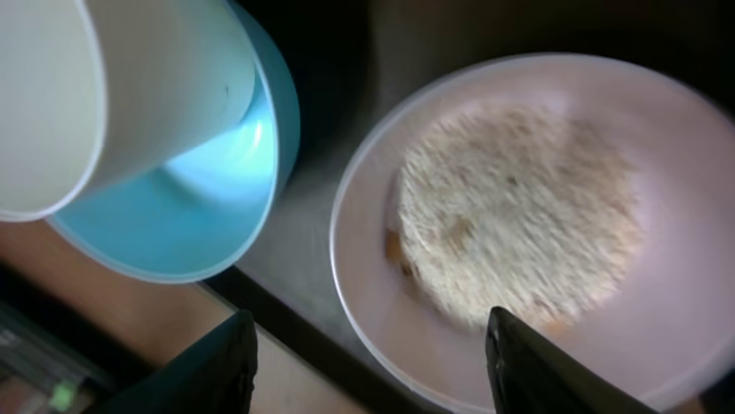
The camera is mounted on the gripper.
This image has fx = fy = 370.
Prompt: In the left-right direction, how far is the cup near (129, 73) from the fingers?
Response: left by 5.1 cm

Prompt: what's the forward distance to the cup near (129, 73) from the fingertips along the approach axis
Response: 1.3 cm

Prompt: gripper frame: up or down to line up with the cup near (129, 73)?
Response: up

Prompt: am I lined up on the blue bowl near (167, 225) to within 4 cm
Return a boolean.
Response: false

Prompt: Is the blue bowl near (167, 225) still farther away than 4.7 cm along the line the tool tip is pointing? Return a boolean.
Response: true

